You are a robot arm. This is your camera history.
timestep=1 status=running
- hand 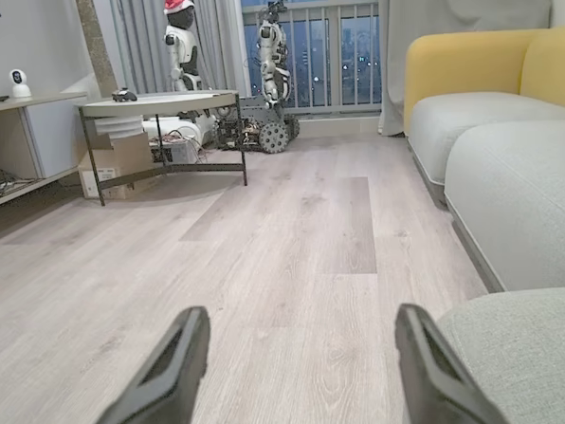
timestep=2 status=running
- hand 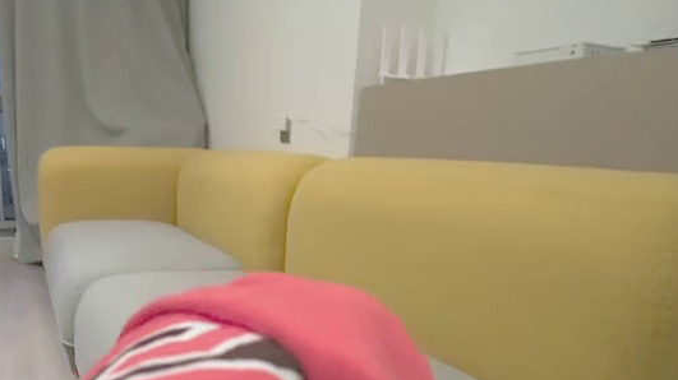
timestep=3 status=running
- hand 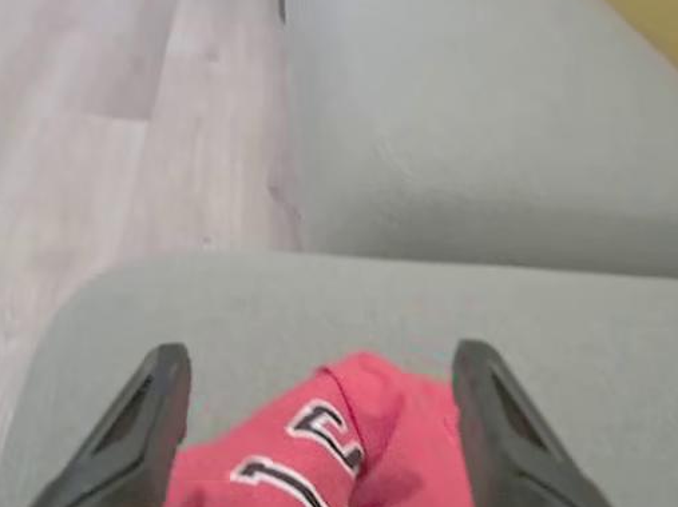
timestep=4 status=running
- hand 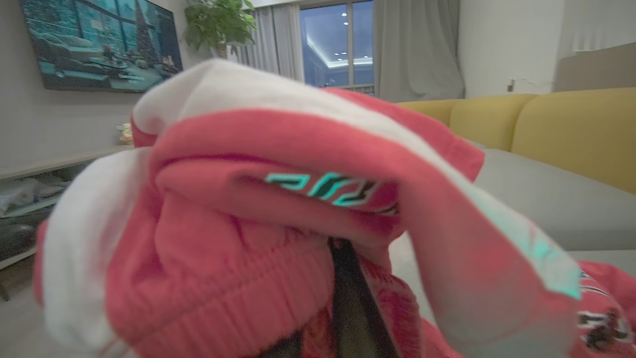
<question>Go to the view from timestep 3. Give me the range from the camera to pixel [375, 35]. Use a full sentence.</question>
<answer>The range from the camera to pixel [375, 35] is 92 centimetres.</answer>
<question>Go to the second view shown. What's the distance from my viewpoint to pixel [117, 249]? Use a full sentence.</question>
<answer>Pixel [117, 249] has a depth from the camera of 194 centimetres.</answer>
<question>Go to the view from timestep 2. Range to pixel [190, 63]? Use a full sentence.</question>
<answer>The distance between the lens and pixel [190, 63] is 362 centimetres.</answer>
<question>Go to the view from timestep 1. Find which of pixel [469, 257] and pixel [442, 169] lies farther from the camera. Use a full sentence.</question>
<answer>Out of pixel [469, 257] and pixel [442, 169], the one further from the camera is pixel [442, 169].</answer>
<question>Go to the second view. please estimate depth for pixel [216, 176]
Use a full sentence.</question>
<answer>The camera depth at pixel [216, 176] is 237 centimetres.</answer>
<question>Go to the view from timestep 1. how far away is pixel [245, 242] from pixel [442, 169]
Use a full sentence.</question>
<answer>The Euclidean distance from pixel [442, 169] to pixel [245, 242] measures 79 centimetres.</answer>
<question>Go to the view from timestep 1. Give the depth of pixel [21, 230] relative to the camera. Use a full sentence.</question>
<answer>From where the picture was taken, pixel [21, 230] is about 203 centimetres away.</answer>
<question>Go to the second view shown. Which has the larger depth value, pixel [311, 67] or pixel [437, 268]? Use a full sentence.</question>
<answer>Of the pair pixel [311, 67] and pixel [437, 268], the one farther out is pixel [311, 67].</answer>
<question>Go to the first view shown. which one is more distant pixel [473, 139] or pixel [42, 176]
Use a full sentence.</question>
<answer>Between pixel [473, 139] and pixel [42, 176], the more distant from the lens is pixel [42, 176].</answer>
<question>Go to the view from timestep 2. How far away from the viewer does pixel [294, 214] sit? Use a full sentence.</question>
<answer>The picture puts pixel [294, 214] at a depth of 182 centimetres.</answer>
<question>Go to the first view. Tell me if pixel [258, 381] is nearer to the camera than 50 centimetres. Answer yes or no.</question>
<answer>No</answer>
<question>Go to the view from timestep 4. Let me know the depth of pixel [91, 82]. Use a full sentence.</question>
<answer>The z-distance from the camera to pixel [91, 82] is 158 centimetres.</answer>
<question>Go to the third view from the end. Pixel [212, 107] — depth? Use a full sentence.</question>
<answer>From the look of it, pixel [212, 107] is 332 centimetres from the camera.</answer>
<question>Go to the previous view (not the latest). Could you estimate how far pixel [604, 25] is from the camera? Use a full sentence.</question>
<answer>The camera is separated from pixel [604, 25] by 111 centimetres.</answer>
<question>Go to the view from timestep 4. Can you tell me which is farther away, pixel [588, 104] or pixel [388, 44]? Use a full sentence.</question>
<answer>Between pixel [388, 44] and pixel [588, 104], the one that lies farther from the camera is pixel [388, 44].</answer>
